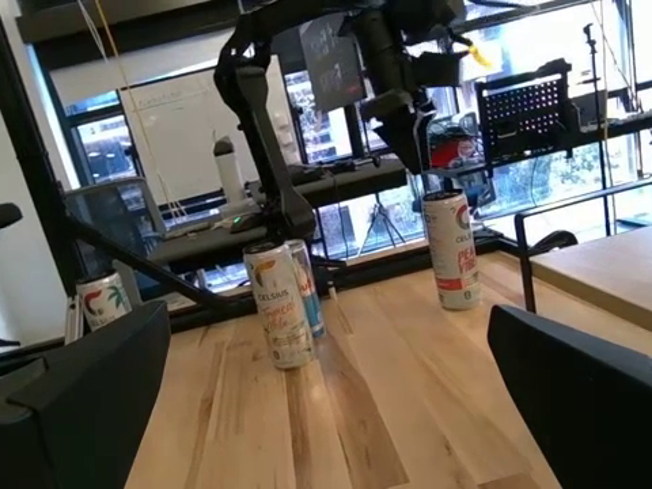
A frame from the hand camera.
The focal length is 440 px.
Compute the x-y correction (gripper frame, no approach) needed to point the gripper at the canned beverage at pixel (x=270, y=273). Left: 0.045 m, then down: 0.159 m
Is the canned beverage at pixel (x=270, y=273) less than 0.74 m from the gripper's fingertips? Yes
